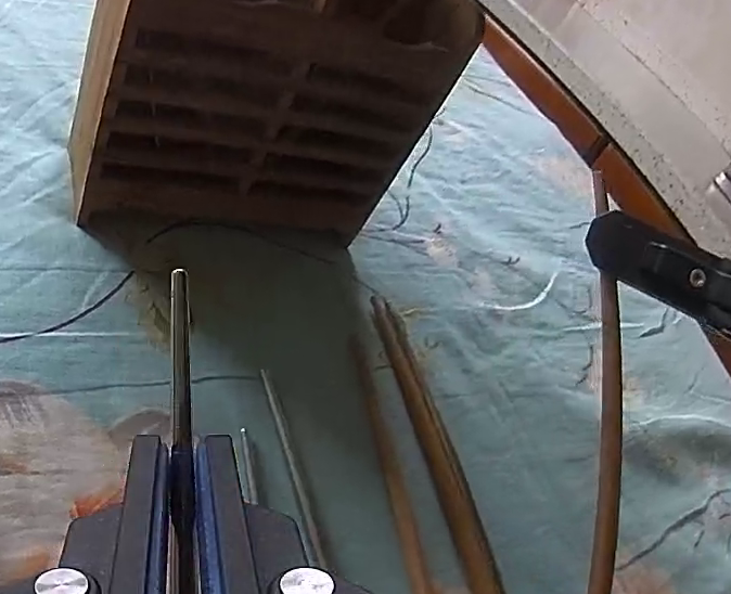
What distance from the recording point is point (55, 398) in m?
0.229

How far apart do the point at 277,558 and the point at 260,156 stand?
23.9cm

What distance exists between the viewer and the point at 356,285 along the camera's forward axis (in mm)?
366

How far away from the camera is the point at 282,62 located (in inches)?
10.35

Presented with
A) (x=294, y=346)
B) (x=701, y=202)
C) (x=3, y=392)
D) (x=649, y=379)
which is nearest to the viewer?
(x=3, y=392)

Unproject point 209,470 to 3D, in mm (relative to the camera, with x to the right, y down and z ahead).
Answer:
(-24, 27, 102)

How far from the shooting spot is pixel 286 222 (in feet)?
1.136

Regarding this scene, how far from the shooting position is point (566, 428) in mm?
377

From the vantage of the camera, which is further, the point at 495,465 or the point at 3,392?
the point at 495,465

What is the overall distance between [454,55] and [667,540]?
0.285 m

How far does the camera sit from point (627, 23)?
3.693 feet

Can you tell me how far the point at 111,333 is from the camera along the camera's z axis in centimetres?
26.1

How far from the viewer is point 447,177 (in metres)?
0.506

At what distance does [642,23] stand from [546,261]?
0.855 metres

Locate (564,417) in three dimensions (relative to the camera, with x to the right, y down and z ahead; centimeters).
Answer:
(11.8, 6.8, 38.3)

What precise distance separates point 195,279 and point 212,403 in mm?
66

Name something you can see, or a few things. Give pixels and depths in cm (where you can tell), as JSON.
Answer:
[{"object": "thin metal chopstick", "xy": [180, 347]}, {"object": "holder", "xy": [270, 87], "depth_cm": 27.1}]

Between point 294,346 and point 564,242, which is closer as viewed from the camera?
point 294,346
